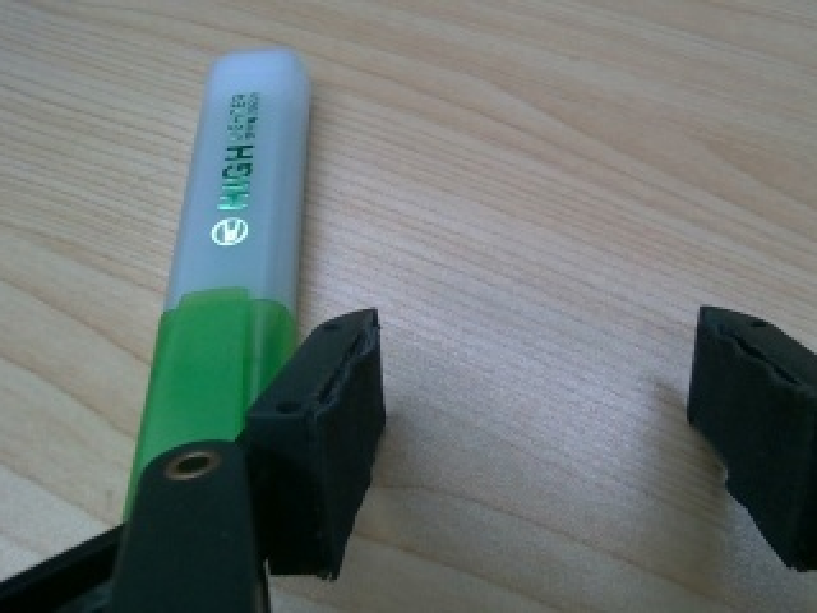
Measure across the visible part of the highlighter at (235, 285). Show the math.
Actual span ≈ 2.4 cm
Opposite edges: (171, 273), (294, 296)
Span in pixels = √((294 − 171)² + (296 − 273)²) = 125 px
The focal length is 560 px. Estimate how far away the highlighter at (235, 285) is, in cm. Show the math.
Distance = focal length × actual span ÷ span in pixels = 560 × 2.4 ÷ 125 = 10.8 cm
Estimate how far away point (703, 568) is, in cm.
9.3
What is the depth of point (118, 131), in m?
0.149
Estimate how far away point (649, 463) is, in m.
0.103
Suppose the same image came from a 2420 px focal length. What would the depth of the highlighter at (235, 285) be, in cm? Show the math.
Distance = focal length × actual span ÷ span in pixels = 2420 × 2.4 ÷ 125 = 46.5 cm
